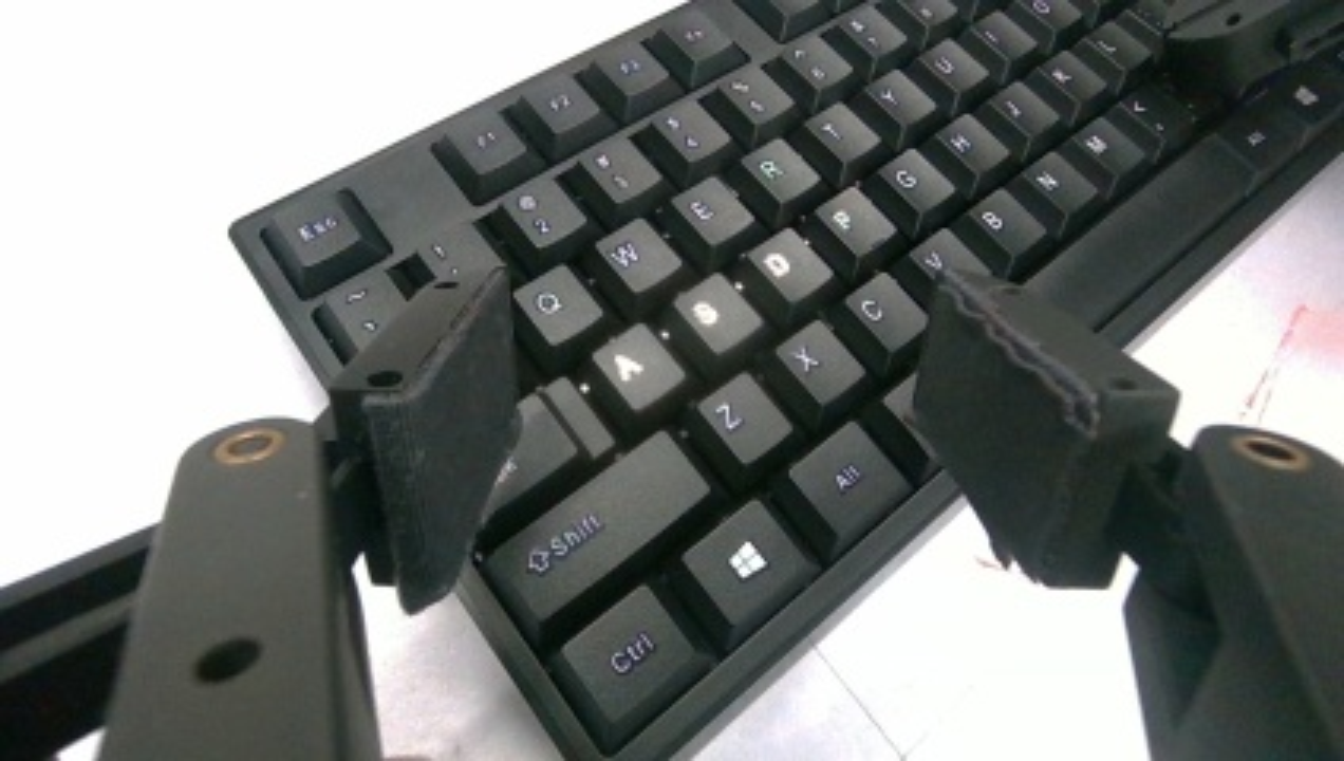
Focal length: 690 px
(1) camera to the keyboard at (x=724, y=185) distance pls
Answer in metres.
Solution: Approximately 0.144 m.
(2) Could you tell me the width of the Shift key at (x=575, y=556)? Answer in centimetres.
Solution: I'd say 1.7 cm.
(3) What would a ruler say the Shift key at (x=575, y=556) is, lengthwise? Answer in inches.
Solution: My estimate is 1.5 in.
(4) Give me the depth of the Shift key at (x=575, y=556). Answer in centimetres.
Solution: Around 11.2 cm.
